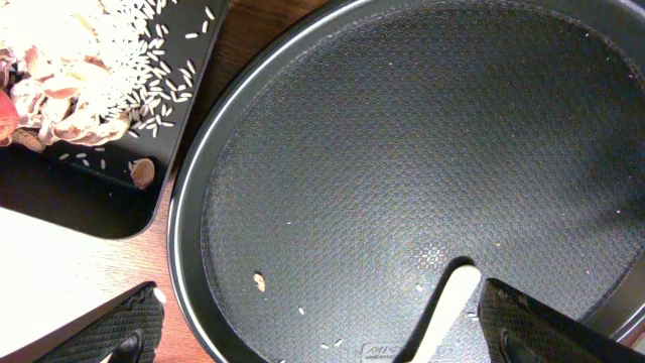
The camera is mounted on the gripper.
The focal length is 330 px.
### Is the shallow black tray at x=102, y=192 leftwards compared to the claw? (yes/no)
Yes

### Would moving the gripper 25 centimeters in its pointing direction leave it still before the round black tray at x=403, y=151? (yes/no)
No

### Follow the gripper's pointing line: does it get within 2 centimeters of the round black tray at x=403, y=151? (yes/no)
No

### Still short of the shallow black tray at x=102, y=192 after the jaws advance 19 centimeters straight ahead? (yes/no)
No

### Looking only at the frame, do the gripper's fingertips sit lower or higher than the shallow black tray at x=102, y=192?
Lower

